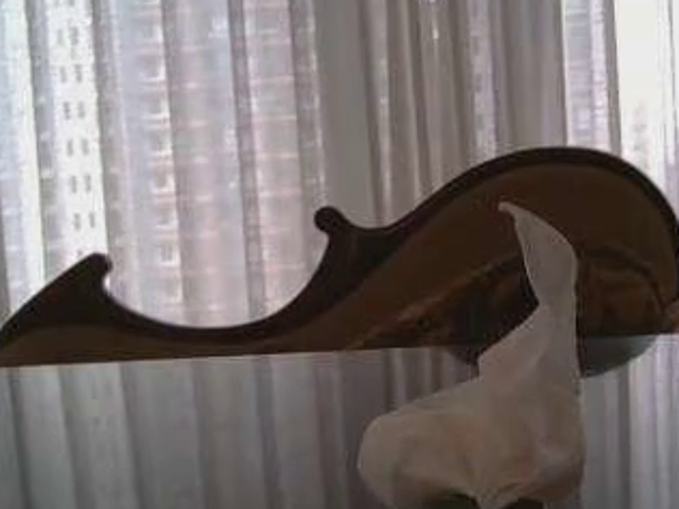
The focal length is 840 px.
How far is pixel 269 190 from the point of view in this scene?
256.8cm

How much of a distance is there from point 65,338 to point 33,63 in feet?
3.38

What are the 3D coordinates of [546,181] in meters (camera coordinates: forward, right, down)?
(1.850, 0.465, -0.163)

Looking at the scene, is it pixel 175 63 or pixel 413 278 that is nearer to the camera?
pixel 413 278

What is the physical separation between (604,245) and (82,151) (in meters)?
1.66

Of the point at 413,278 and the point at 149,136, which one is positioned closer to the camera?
the point at 413,278

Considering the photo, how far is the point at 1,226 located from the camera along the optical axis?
2.67 meters

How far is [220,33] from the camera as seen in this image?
101.56 inches

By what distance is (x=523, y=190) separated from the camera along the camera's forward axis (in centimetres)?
184.1

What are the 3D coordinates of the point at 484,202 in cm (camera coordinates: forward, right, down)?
(186.9, 32.8, -11.5)

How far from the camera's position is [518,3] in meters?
2.49

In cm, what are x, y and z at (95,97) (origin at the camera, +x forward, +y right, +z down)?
(262.6, -71.1, -46.0)

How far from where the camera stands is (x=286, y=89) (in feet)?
8.40

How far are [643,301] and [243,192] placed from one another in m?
1.36

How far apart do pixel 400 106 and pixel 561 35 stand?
0.52m

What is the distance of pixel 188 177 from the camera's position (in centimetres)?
259.6

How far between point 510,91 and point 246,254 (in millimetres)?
928

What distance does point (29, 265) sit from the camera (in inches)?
104.63

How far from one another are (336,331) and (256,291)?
0.73 meters

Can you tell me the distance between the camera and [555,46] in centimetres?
247.7
